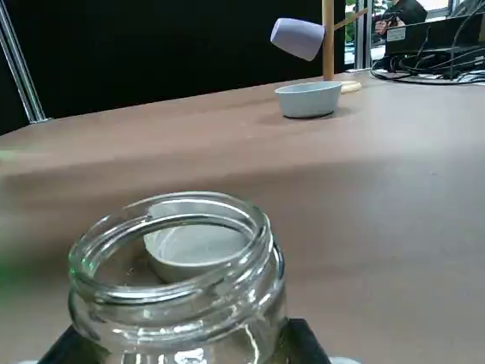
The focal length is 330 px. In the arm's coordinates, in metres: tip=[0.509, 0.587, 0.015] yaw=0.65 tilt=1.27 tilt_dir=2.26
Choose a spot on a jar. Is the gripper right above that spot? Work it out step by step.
Jar: pixel (191, 343)
Where the gripper would land: (193, 323)
Offset right in the image ≈ 0.006 m
Offset up in the image ≈ -0.038 m
Image right, in the arm's axes = (cos(yaw), sin(yaw)) = (cos(0.65), sin(0.65)) = (0.796, 0.605)
Image up, in the arm's axes = (-sin(yaw), cos(yaw)) = (-0.605, 0.796)
Move = offset right · image right + offset up · image up = 0.006 · (0.796, 0.605) + (-0.038) · (-0.605, 0.796) = (0.028, -0.027) m
New position = tip + move = (0.509, 0.587) + (0.028, -0.027) = (0.537, 0.560) m
Distance to move = √(0.028² + (-0.027)²) = 0.039 m
Lined up (within 0.02 m)? 0.039 ≥ 0.02, so no
